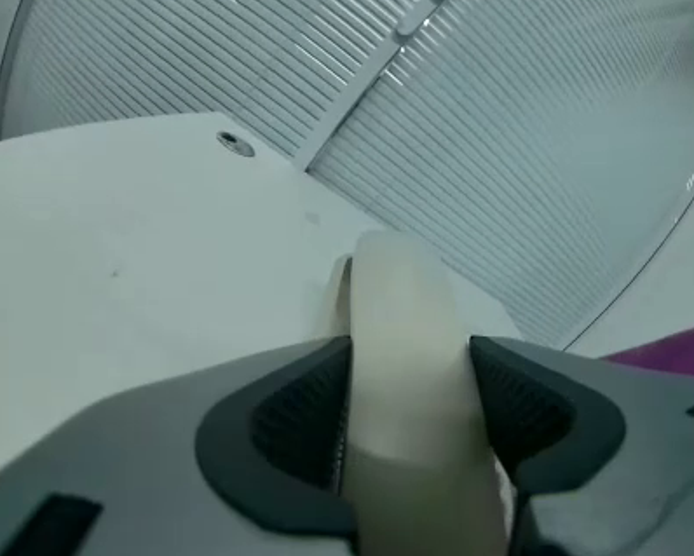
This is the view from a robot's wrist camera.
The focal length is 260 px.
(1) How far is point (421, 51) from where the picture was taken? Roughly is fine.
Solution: about 36 centimeters
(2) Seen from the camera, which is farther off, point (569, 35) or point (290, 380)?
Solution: point (569, 35)
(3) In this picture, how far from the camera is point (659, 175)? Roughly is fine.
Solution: about 39 centimeters
